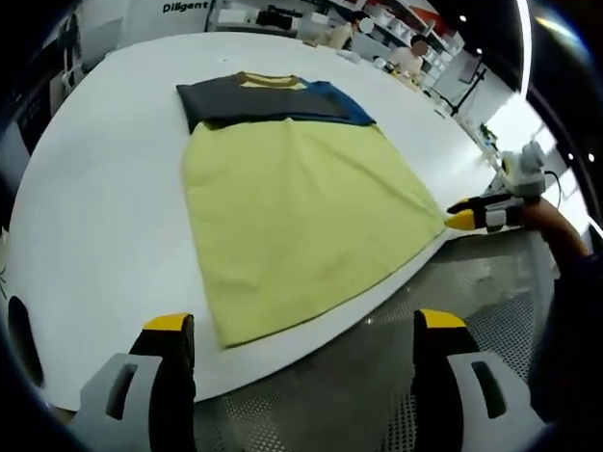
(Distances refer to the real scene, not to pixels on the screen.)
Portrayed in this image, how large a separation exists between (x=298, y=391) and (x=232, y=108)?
332 mm

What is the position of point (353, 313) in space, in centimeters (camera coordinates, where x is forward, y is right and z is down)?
(16.8, 4.7, 7.9)

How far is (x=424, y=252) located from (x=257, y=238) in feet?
0.697

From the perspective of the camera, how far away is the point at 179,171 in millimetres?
180

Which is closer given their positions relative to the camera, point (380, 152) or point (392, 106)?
point (380, 152)

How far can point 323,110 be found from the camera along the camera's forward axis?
0.323 metres

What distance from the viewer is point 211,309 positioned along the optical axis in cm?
13.3

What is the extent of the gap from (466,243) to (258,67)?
581mm

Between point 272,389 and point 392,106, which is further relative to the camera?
point 392,106

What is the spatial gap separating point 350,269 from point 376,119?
1.223 ft

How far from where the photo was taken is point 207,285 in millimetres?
141

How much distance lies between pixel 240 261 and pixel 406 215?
0.224 m

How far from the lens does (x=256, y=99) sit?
10.93 inches

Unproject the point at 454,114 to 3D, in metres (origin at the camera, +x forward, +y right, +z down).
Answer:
(1.419, 1.555, -1.147)

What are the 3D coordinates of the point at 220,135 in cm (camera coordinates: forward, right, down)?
(21.9, -10.0, -11.0)

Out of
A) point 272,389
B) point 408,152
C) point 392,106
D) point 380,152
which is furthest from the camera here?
point 392,106

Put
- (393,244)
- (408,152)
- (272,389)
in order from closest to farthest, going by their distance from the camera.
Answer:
(272,389) → (393,244) → (408,152)

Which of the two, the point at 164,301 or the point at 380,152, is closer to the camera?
the point at 164,301

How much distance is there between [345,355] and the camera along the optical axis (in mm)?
146

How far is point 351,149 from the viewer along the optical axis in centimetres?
28.8

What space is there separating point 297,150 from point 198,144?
0.399ft

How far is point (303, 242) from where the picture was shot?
0.612 feet

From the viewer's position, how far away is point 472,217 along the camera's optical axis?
213mm
